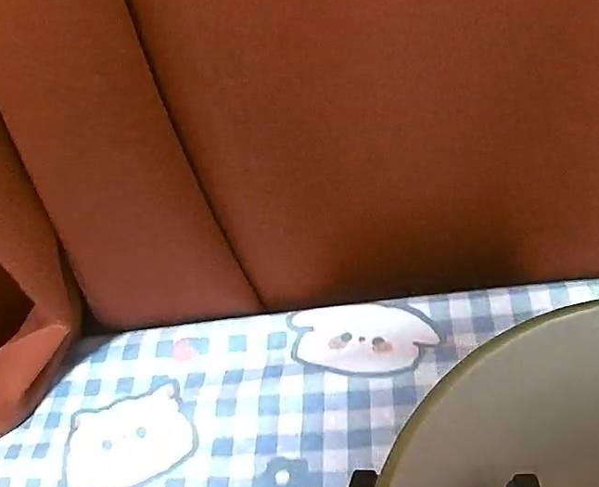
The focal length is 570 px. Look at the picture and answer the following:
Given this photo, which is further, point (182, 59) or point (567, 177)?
point (567, 177)

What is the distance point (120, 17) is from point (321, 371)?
0.254 meters

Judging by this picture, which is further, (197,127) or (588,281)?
(588,281)

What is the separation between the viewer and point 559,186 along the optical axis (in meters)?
0.343

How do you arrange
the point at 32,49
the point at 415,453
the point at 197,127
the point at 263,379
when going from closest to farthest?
the point at 415,453 < the point at 32,49 < the point at 197,127 < the point at 263,379

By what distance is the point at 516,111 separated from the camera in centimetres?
31.1

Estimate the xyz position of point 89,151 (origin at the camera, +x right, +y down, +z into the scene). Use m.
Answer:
(-0.126, -0.057, 0.320)

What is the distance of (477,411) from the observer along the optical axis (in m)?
0.105

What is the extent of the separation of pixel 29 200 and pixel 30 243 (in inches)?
1.09

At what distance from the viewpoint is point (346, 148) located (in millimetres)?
340

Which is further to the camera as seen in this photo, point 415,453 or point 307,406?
point 307,406

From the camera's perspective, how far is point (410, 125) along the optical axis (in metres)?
0.325

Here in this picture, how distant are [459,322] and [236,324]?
164 mm

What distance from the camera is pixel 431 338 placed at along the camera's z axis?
1.240ft

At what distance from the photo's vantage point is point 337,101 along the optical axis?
1.043 feet

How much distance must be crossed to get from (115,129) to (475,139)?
0.211m

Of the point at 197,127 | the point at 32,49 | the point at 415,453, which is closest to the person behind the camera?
the point at 415,453

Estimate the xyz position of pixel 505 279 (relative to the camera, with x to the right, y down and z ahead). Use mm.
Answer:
(152, 25, 403)

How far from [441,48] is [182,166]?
16.5 cm

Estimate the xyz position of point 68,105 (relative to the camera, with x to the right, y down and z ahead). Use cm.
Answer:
(-13.3, -8.0, 29.9)

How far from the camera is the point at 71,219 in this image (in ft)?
1.149

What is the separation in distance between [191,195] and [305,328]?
128 mm

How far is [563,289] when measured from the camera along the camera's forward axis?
38.1cm
